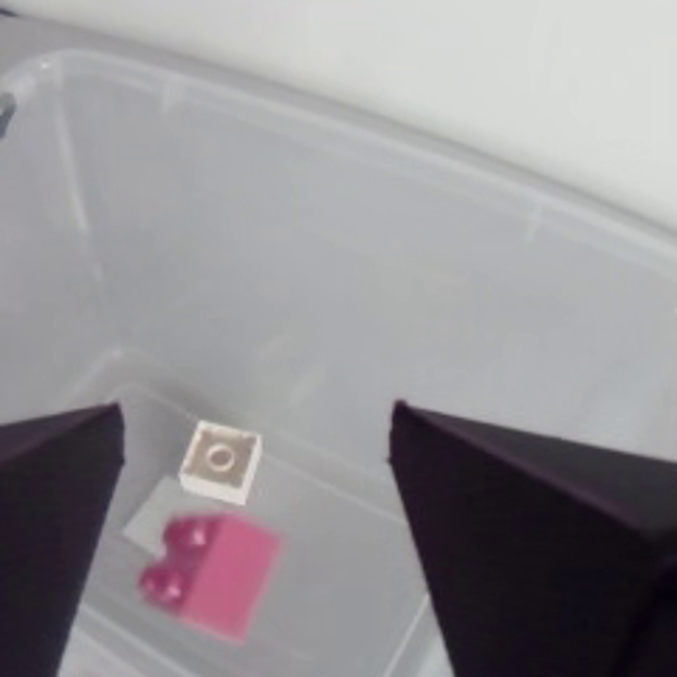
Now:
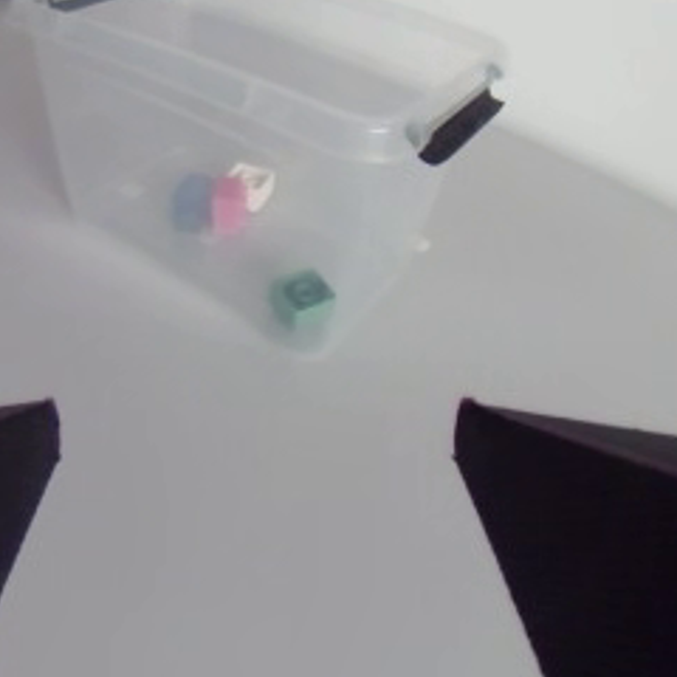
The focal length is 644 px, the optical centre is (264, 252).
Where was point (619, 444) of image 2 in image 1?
on the gripper
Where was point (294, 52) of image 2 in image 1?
[277, 248]
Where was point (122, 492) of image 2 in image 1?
out of view
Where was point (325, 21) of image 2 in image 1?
[334, 203]
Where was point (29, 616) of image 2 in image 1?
out of view
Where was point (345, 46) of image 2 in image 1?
[379, 251]
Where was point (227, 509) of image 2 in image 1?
out of view
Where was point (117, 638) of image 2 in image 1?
out of view
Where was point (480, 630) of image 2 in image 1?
out of view
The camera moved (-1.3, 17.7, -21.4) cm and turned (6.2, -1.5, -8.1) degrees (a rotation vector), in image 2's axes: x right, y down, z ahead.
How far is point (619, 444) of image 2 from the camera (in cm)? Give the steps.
Match in image 1: it moves with the camera, so can't triangulate
Depth ≈ 6.3 cm
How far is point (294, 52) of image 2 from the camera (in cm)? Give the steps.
Match in image 1: (277, 248)
Lens distortion: too large to triangulate
Depth ≈ 46.6 cm
